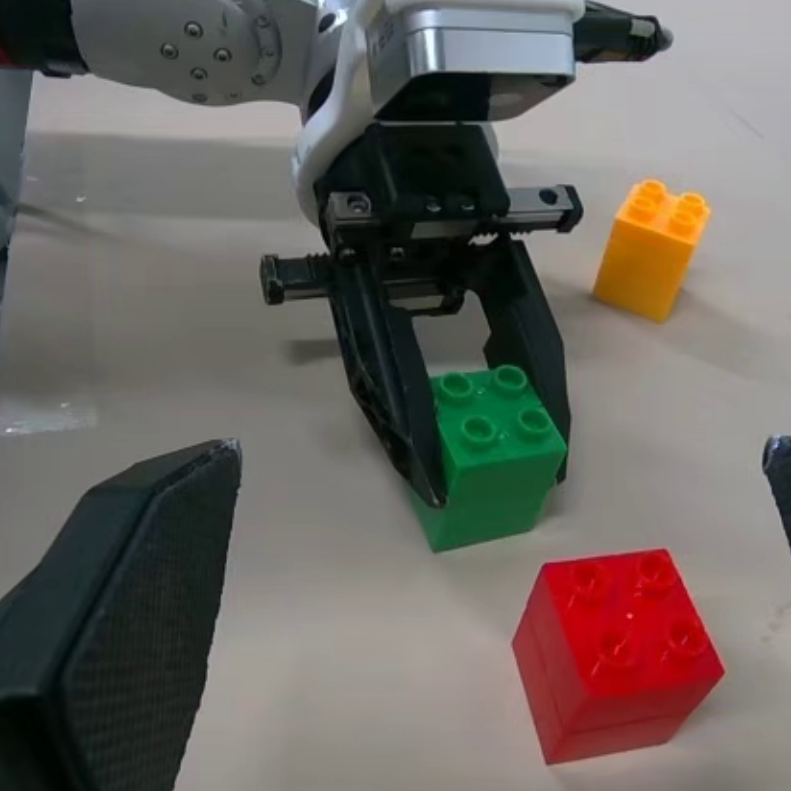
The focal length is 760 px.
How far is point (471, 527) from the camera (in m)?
0.20
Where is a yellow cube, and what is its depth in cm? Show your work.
Location: (651, 248)
Edge pixels: (628, 312), (670, 193)
Size in the image = sqrt((670 - 628)**2 + (312 - 193)**2) = 126 px
True size ~ 4.6 cm
Depth = focal length * true size / size in the image = 760 * 4.6 / 126 = 27.7 cm
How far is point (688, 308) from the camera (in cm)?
29.5
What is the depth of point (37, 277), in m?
0.27
